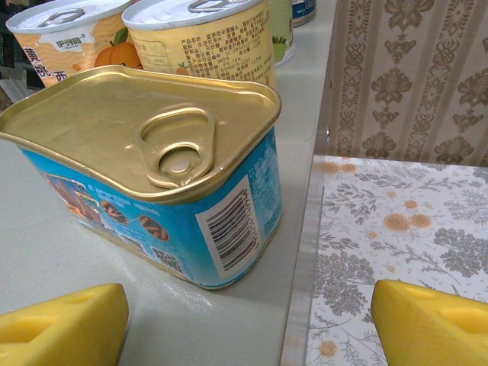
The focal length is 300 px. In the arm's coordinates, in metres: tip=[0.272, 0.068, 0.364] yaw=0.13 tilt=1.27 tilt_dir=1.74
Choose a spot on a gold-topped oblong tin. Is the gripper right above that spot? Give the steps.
Gold-topped oblong tin: at (84, 122)
Going straight down, the gripper lands at: (251, 302)
Offset right in the picture: about -0.047 m
Offset up in the picture: about 0.039 m
Picture right, in the arm's axes = (cos(yaw), sin(yaw)) = (cos(0.13), sin(0.13)) = (0.992, 0.130)
Picture up, in the arm's axes = (-sin(yaw), cos(yaw)) = (-0.130, 0.992)
Move = offset right * picture right + offset up * picture up = -0.047 * (0.992, 0.130) + 0.039 * (-0.130, 0.992) = (-0.052, 0.033) m
Target = tip + move = (0.272, 0.068) + (-0.052, 0.033) = (0.220, 0.101) m
Distance to move = sqrt((-0.052)^2 + 0.033^2) = 0.062 m
Lined up (within 0.02 m)? 0.062 >= 0.02, so no
